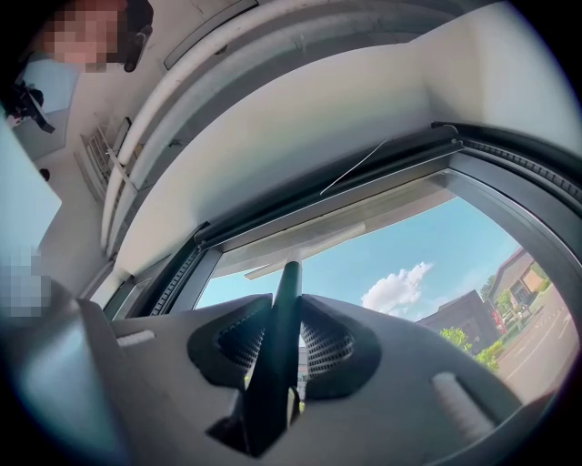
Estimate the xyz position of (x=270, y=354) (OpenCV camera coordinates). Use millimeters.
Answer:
(-12, 79, 69)

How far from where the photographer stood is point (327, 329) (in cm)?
7.1

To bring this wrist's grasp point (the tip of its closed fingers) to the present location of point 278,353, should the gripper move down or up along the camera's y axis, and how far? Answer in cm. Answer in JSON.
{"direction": "down", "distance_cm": 2.6}

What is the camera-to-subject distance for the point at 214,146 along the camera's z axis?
1.094ft

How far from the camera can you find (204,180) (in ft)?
1.293

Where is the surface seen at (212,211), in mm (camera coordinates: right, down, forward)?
(-283, -64, 462)

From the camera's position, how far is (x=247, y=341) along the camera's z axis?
74 millimetres

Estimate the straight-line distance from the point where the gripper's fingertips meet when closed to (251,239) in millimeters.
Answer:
309

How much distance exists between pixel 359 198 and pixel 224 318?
0.340m

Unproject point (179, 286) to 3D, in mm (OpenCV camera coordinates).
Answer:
(-277, 144, 276)

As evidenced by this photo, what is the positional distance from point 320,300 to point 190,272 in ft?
1.238

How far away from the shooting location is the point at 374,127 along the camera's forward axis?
28.4cm

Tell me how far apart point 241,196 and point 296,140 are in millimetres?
238

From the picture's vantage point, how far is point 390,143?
0.778ft

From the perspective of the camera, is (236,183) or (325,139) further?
(236,183)

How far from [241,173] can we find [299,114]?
22.9cm

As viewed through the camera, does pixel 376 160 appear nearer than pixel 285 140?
Yes

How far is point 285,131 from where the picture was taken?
311 millimetres

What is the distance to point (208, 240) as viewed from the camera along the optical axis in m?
0.379

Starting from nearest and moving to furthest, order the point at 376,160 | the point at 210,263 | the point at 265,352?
1. the point at 265,352
2. the point at 376,160
3. the point at 210,263

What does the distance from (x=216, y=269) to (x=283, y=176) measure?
0.368 metres

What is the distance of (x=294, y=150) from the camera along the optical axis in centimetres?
34.0

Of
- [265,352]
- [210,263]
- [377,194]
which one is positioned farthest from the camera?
[210,263]

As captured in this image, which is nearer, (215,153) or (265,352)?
(265,352)

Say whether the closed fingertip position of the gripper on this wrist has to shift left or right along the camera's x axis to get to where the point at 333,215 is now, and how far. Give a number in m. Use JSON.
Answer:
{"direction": "right", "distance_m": 0.122}

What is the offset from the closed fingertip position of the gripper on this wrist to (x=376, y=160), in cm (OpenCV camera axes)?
(18.3, -19.3, 13.2)

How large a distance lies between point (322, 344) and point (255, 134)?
0.422m
